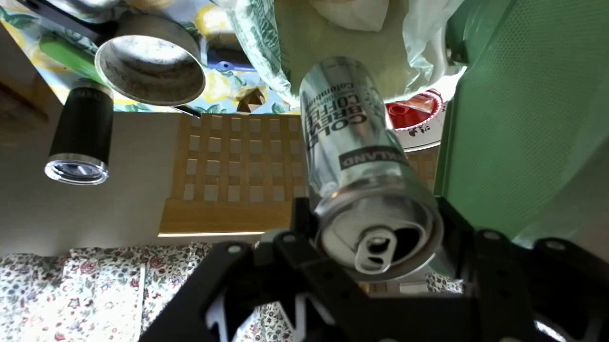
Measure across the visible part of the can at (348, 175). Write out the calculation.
True size: about 4.3 cm
Edge pixels: (309, 196), (401, 148)
Size in pixels = sqrt((401 - 309)^2 + (196 - 148)^2) = 104 px
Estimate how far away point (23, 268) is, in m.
1.223
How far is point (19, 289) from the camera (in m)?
1.203
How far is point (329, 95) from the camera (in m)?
0.175
